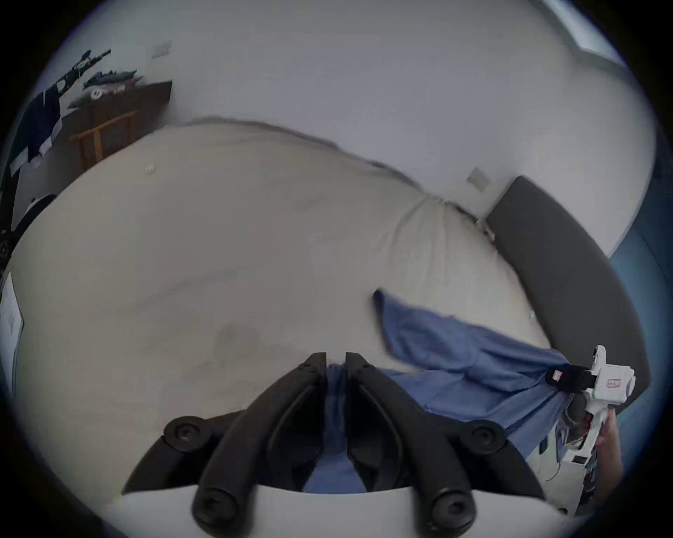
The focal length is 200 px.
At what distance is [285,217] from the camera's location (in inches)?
15.69

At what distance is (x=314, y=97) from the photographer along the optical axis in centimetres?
76.1

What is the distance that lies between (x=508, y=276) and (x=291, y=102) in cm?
141.2

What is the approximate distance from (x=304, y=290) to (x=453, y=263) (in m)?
0.490

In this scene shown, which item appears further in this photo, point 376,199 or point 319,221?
point 376,199

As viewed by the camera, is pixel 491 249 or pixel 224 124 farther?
pixel 491 249

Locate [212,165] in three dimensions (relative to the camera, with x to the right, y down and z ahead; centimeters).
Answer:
(-35.1, -29.3, 44.0)

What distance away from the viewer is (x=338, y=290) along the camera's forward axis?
0.326m

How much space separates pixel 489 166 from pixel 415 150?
52.7 centimetres

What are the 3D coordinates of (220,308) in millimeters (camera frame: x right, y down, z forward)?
(-153, 50, 231)

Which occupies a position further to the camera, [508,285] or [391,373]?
[508,285]

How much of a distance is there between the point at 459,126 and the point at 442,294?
1.024 metres

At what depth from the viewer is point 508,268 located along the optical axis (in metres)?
0.852

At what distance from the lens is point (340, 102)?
77.5 centimetres

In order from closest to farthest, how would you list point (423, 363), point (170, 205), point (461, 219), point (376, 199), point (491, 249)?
1. point (423, 363)
2. point (170, 205)
3. point (376, 199)
4. point (491, 249)
5. point (461, 219)

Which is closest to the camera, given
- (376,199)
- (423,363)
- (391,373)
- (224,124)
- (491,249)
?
(391,373)

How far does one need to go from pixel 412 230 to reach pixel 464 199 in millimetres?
890

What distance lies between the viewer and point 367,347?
0.904 feet

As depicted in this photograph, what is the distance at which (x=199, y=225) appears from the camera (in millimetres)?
299

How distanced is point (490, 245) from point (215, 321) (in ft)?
4.342

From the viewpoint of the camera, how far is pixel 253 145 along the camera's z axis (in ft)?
2.046

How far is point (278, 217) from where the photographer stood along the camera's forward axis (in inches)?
15.39

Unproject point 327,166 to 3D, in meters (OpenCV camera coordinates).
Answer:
(-0.037, -0.393, 0.693)
